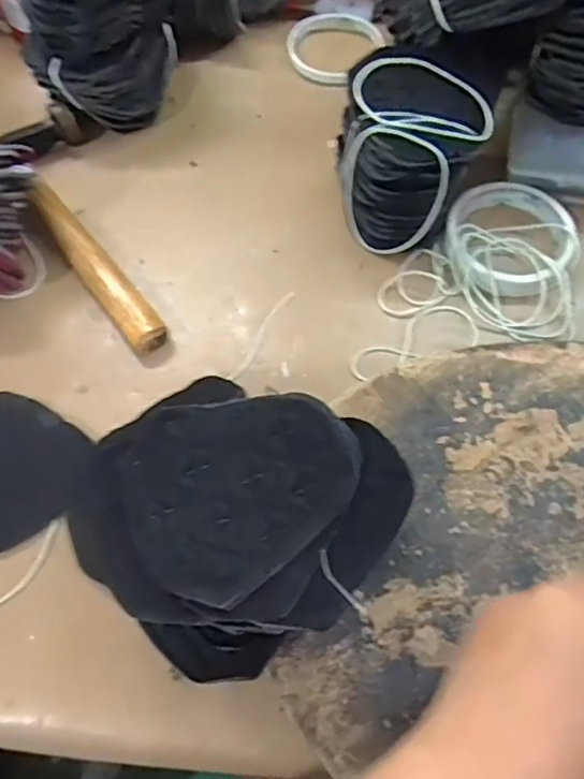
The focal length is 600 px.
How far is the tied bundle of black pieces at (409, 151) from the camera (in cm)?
42.3
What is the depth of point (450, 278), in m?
0.413
